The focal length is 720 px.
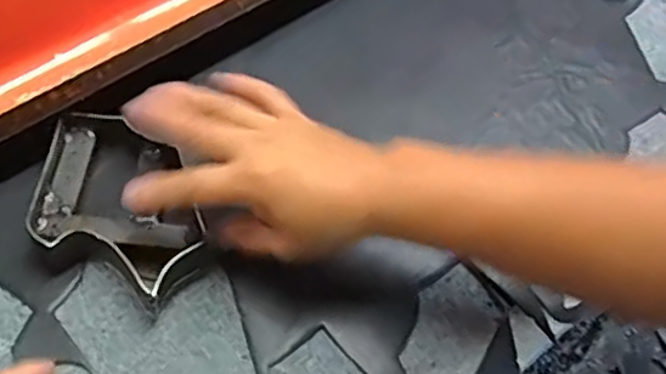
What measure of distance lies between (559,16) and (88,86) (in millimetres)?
418

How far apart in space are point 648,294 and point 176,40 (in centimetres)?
34.7

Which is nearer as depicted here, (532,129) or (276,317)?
(276,317)

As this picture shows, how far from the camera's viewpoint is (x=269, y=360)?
0.441 meters

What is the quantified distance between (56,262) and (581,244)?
1.036 ft

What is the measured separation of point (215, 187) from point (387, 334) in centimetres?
14.6

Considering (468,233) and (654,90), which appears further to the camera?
(654,90)

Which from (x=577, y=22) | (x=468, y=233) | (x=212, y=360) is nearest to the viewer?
(x=468, y=233)

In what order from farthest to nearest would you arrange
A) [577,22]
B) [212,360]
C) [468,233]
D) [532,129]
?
[577,22], [532,129], [212,360], [468,233]

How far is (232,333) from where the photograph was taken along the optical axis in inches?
17.54

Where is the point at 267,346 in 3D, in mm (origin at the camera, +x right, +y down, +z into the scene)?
(-41, 99, 446)

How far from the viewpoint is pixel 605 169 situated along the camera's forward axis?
37.0cm

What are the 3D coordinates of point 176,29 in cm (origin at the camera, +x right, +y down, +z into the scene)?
(-11.4, -11.5, 51.6)

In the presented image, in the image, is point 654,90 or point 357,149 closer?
point 357,149

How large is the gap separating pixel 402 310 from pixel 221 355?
0.394 ft

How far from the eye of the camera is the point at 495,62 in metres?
0.614

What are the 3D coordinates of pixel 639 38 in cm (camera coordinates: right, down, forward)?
(26.8, -13.1, 65.4)

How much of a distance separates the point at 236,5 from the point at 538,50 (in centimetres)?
26.6

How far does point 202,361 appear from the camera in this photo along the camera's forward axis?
1.418 feet

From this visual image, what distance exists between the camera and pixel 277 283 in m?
0.476

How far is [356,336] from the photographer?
45.6cm

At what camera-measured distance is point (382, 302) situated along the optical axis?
1.557 ft

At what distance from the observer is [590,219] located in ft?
1.213
